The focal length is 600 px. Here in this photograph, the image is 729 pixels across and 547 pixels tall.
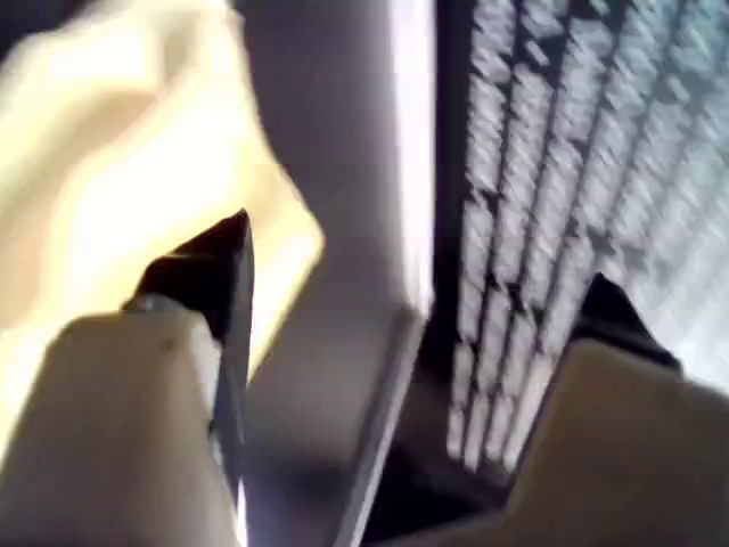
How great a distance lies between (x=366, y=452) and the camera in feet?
2.420

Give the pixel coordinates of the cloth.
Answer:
[127,160]
